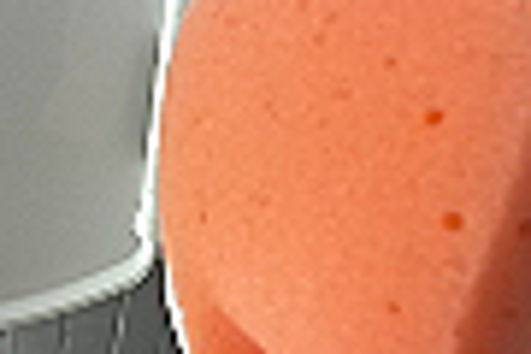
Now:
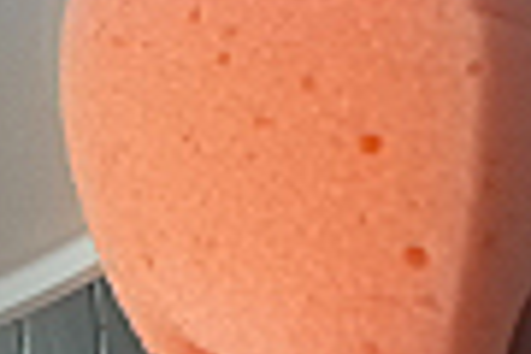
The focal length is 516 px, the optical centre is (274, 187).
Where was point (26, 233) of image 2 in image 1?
[52, 274]
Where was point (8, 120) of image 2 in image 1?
[56, 214]
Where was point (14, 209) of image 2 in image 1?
[48, 260]
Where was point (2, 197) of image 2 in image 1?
[43, 253]
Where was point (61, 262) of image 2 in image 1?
[67, 293]
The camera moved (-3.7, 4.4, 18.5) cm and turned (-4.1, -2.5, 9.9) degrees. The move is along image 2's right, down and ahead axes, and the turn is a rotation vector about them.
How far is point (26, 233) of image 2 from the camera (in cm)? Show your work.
Match in image 1: (52, 274)
Lens distortion: small
Without the rotation = (52, 274) rotated by (4.1, 2.5, -9.9) degrees = (95, 269)
Shift in x = 95 − 26 = 69 px
Pixels from centre = 95 − 274 = -179 px
Depth = (focal length × move right − pixels from centre × move ahead) / shift = (516 × (-3.7) − (-179) × 18.5) / 69 = (-1909.2 − (-3311.5)) / 69 = 1402.3 / 69 = 20.3 cm
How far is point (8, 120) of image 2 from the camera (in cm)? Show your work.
Match in image 1: (56, 214)
Lens distortion: small
Without the rotation = (56, 214) rotated by (4.1, 2.5, -9.9) degrees = (87, 211)
Shift in y = 211 − 120 = 91 px
Pixels from centre = 211 − 187 = 24 px
Depth = (focal length × move down − pixels from centre × move ahead) / shift = (516 × 4.4 − 24 × 18.5) / 91 = (2270.4 − 444) / 91 = 1826.4 / 91 = 20.1 cm
